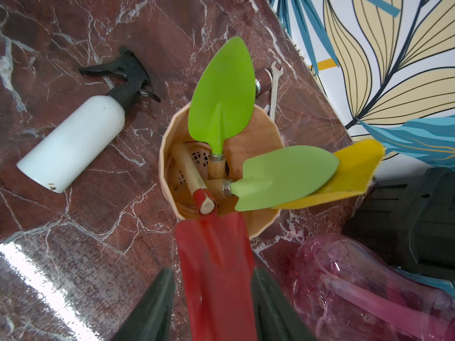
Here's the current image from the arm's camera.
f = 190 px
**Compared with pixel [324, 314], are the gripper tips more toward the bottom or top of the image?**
top

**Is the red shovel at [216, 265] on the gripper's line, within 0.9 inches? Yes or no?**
no

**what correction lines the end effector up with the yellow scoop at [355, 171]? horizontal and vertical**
right: 4.1 inches and up: 0.9 inches

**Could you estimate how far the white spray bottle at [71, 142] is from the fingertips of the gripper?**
around 8.0 inches

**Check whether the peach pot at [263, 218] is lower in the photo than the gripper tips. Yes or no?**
no

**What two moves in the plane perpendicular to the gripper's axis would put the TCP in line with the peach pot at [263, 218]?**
right: 2.0 inches and down: 1.6 inches

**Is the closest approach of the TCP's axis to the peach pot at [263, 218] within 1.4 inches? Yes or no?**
no

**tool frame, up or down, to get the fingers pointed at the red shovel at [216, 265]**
down

